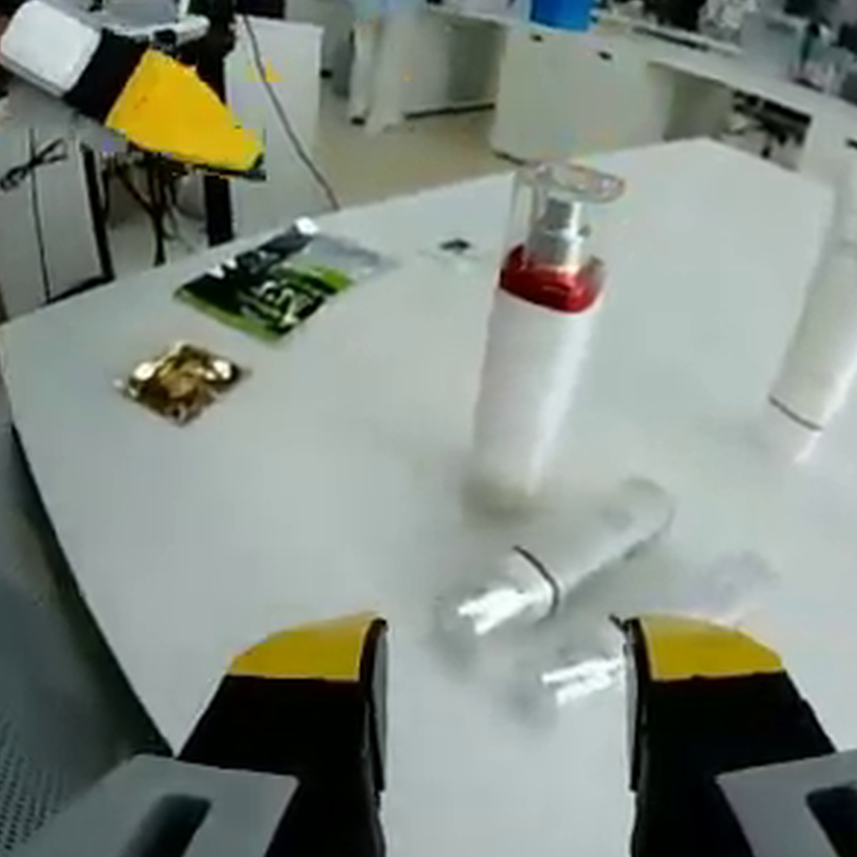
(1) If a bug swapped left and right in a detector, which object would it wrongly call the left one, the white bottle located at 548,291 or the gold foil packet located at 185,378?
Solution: the white bottle
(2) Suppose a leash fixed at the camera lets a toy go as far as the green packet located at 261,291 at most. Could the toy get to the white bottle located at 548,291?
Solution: yes
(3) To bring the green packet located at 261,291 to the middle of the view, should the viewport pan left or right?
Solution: left
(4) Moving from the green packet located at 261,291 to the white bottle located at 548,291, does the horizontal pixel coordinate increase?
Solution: yes
